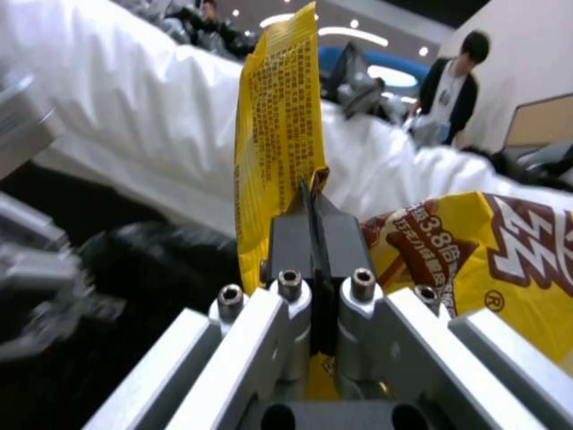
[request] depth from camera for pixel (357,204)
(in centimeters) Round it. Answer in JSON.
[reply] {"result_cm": 42}
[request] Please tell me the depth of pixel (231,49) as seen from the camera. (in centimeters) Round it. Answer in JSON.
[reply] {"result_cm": 74}
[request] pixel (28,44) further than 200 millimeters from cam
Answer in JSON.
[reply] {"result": true}
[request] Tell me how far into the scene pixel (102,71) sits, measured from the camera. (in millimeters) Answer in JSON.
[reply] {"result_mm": 437}
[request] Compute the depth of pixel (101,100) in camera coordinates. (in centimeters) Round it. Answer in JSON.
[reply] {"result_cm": 44}
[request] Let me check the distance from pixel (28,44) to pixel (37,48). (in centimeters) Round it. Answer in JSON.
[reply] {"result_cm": 1}
